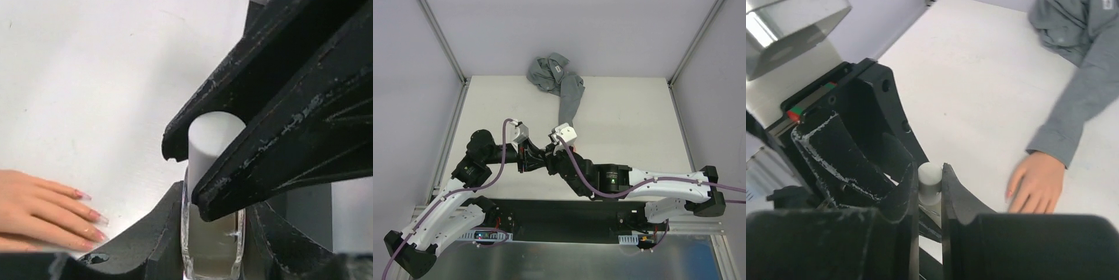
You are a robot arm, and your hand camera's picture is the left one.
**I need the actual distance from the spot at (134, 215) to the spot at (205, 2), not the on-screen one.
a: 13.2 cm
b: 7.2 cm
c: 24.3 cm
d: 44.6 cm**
d

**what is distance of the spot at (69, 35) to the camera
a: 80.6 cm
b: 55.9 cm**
b

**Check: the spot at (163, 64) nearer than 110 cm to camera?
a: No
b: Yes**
b

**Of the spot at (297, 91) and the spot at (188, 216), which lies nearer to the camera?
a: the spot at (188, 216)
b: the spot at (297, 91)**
b

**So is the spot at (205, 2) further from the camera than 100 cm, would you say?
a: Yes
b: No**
b

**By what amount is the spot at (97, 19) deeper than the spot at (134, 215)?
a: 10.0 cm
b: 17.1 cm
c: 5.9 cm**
b

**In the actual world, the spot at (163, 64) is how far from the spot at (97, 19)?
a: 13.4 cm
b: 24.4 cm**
a

